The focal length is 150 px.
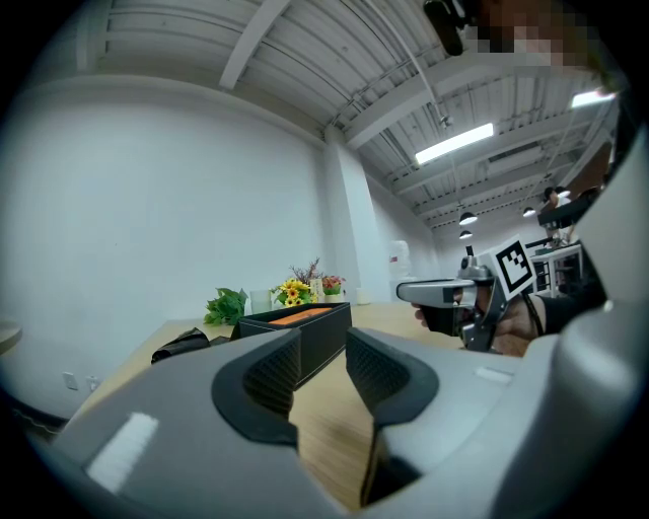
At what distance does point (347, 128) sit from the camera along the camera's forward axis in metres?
1.813

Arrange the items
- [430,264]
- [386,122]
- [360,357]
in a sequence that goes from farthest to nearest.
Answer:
[430,264] → [386,122] → [360,357]

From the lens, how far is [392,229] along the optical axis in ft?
9.358

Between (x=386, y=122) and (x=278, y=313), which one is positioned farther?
(x=386, y=122)

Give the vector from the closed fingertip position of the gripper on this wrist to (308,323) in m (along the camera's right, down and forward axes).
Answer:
(-0.032, 0.045, 0.099)

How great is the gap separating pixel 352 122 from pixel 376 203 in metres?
1.404

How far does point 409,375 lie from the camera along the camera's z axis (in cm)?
5.5

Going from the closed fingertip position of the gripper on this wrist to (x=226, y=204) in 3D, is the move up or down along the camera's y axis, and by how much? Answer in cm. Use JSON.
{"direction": "up", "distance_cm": 40.7}

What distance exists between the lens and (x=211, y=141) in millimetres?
843

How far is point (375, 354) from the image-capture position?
80 millimetres

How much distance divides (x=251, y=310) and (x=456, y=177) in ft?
15.987

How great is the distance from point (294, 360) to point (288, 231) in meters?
1.182

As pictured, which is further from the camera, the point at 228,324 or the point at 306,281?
the point at 306,281

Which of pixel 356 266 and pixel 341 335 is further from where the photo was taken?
pixel 356 266

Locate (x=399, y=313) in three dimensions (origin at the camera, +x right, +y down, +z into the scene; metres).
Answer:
(0.269, 0.211, 0.507)

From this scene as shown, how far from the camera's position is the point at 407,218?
3711 mm

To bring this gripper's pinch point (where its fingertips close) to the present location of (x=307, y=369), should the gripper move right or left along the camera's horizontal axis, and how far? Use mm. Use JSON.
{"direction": "left", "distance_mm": 33}

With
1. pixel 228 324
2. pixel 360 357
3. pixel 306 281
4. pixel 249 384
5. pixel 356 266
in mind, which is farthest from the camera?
pixel 356 266

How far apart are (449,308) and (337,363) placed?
19.4cm

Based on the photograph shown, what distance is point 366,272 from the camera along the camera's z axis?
1393mm

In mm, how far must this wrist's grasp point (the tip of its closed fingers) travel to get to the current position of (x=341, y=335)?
203

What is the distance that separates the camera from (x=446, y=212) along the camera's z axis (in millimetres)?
4488

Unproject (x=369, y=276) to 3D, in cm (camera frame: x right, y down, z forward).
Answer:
(42.1, 19.2, 141.5)

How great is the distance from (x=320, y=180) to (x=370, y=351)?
1.789 m

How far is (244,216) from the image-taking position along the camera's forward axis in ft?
3.229

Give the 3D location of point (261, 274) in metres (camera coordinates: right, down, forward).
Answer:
(-0.443, 0.125, 1.001)

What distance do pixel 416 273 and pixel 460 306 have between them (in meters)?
3.844
